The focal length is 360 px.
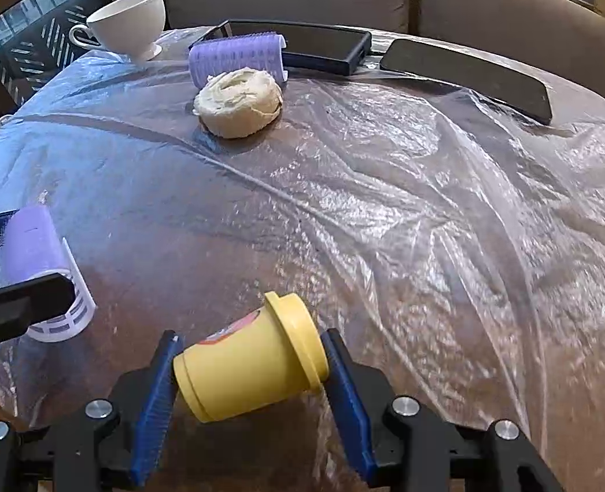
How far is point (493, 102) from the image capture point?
8.94 inches

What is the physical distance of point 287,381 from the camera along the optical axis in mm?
101

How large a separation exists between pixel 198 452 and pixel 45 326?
8.4 centimetres

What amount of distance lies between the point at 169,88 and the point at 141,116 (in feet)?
0.138

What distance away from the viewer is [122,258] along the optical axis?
0.585 ft

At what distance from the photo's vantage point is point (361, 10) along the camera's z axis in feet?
3.348

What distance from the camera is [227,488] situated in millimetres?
113

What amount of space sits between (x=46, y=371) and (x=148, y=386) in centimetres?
11.9

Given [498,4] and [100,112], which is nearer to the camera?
[100,112]

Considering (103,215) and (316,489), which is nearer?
(316,489)

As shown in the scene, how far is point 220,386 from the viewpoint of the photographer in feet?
0.316

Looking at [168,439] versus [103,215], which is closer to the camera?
[168,439]

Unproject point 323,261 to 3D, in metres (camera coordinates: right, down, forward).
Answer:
(0.010, 0.007, 0.168)

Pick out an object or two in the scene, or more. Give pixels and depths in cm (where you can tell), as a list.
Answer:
- yellow cup (250, 366): 9.9 cm
- bench (525, 25)

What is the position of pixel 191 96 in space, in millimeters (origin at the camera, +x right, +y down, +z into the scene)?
(-87, -123, 263)

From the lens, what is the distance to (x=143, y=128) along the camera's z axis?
24.6cm

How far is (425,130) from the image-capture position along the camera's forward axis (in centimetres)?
21.5

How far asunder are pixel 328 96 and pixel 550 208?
16.9 cm
